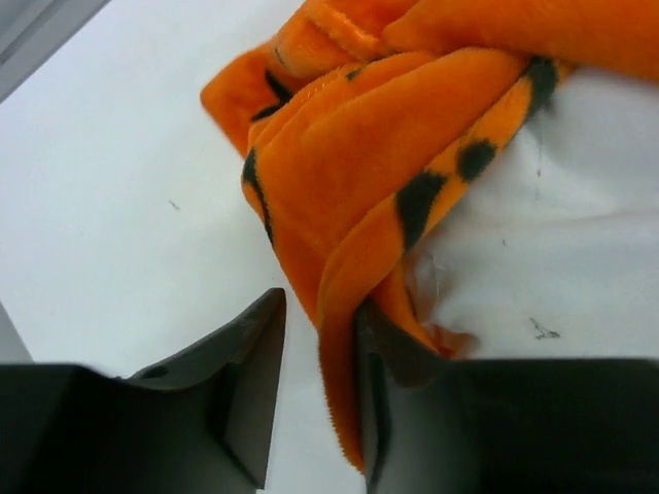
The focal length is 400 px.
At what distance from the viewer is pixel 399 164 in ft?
0.46

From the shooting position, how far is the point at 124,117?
12.00 inches

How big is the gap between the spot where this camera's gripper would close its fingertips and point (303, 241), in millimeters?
21

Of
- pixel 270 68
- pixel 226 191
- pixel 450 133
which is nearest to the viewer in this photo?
pixel 450 133

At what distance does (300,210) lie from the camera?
0.15m

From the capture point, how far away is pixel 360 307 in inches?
4.81

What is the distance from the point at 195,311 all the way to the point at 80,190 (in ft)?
0.46

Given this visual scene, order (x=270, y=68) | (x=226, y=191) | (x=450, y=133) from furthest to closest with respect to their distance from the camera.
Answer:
(x=226, y=191), (x=270, y=68), (x=450, y=133)

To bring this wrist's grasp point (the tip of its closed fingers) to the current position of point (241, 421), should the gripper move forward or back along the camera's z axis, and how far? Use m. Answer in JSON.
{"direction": "back", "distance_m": 0.073}

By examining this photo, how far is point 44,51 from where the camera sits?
1.035ft

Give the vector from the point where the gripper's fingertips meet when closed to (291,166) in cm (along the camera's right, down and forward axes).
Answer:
(-0.9, -4.8, 0.5)

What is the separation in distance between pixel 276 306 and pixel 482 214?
0.10 metres

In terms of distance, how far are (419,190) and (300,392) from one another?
0.22 meters

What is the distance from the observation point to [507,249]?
0.556 feet

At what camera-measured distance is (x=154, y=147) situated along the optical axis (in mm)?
301

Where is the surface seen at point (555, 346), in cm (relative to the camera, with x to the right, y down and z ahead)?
(10.0, 4.3, 17.6)

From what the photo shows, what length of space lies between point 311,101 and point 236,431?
128mm

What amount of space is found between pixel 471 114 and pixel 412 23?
53 mm

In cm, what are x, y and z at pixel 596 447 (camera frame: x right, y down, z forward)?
(2.0, 1.5, 3.0)

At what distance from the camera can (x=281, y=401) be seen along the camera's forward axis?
30.5 cm

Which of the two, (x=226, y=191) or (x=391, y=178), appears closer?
(x=391, y=178)

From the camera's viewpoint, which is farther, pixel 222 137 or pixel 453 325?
pixel 222 137

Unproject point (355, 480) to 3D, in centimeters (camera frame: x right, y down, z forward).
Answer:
(1.9, 17.3, 29.6)

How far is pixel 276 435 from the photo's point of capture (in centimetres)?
31.1

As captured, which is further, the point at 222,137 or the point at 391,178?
the point at 222,137

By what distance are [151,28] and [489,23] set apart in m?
0.24

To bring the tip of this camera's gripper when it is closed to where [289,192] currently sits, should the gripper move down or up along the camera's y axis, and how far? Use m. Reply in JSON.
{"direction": "up", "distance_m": 0.038}
